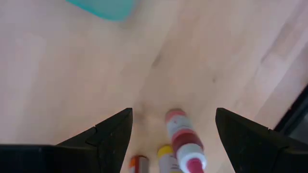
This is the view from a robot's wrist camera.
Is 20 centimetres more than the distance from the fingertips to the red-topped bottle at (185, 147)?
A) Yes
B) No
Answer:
A
